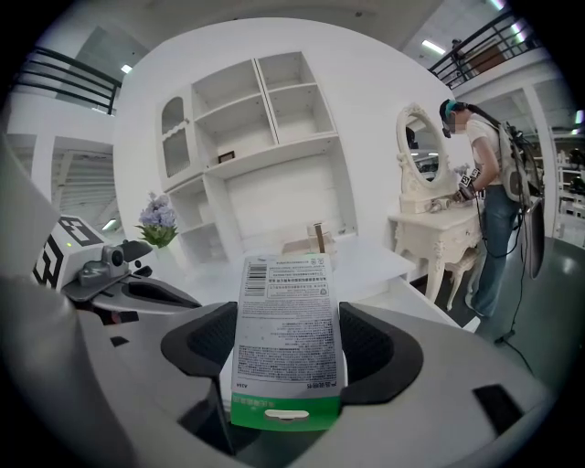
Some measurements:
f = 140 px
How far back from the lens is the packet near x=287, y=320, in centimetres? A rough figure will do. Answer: That's 8 cm.
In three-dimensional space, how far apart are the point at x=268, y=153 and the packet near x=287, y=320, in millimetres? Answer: About 716 mm apart.
